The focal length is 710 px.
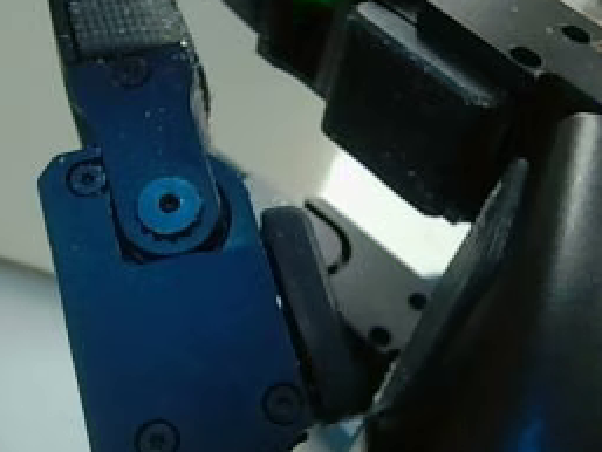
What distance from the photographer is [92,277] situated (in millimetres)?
76

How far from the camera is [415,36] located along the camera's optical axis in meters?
0.09

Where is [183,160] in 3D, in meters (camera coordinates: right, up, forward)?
(-0.013, 0.007, 0.079)

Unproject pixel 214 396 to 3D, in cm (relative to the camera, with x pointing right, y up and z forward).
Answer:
(-0.9, -1.8, 7.3)

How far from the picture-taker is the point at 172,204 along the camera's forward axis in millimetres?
78

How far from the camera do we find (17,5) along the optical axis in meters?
0.22

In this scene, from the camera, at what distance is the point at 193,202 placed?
7.8 cm

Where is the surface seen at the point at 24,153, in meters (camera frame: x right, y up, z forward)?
(-0.091, 0.024, 0.244)

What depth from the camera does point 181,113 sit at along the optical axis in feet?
0.27

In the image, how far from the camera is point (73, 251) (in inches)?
3.00

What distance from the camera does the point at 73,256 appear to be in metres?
0.08

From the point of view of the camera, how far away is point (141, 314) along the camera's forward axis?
75 millimetres
